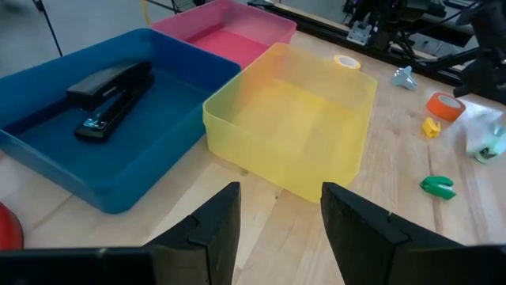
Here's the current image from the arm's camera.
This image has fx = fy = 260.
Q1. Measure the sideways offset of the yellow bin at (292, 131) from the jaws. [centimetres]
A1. Right: 4.6cm.

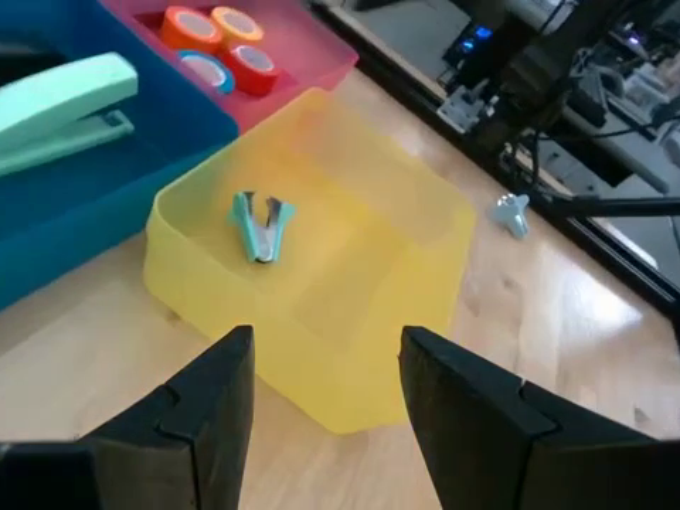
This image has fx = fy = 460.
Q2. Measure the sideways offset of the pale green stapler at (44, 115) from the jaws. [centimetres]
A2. Left: 15.7cm.

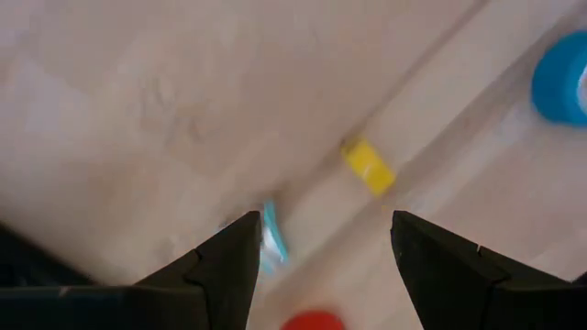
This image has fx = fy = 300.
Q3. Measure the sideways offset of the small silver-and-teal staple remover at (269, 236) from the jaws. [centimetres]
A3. Left: 2.9cm.

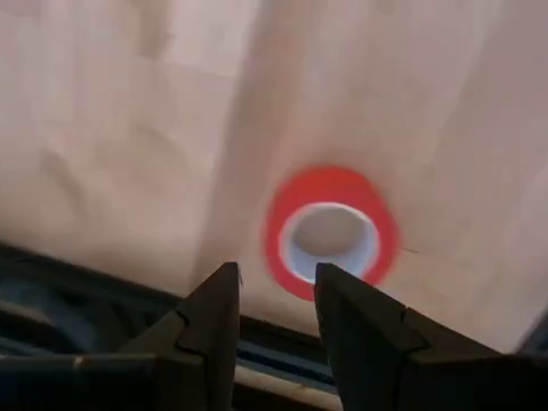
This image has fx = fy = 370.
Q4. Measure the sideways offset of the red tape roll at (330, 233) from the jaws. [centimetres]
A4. Right: 3.6cm.

